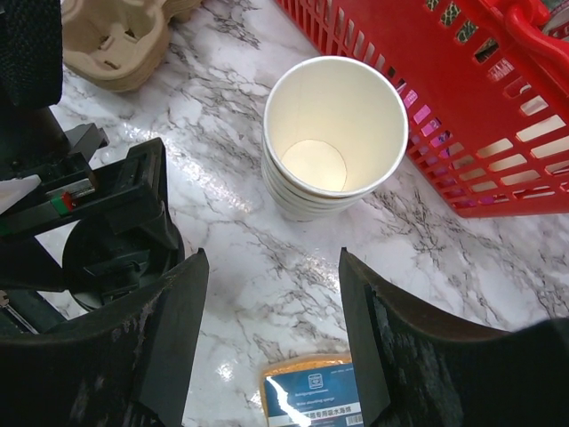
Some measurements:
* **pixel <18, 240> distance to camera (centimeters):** 14
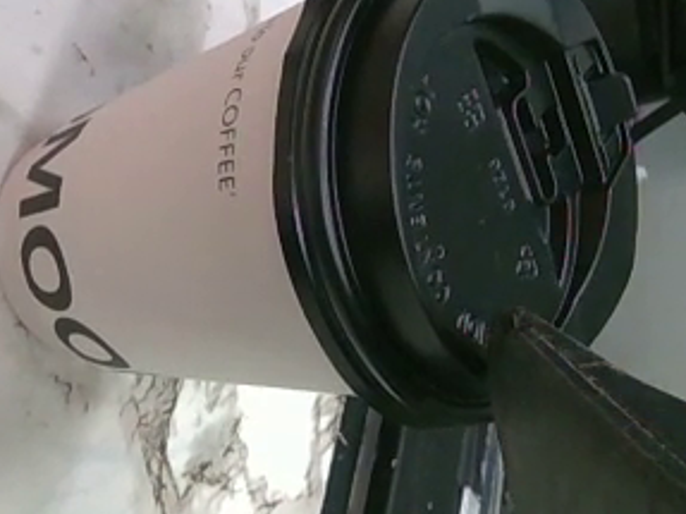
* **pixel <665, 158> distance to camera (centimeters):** 60
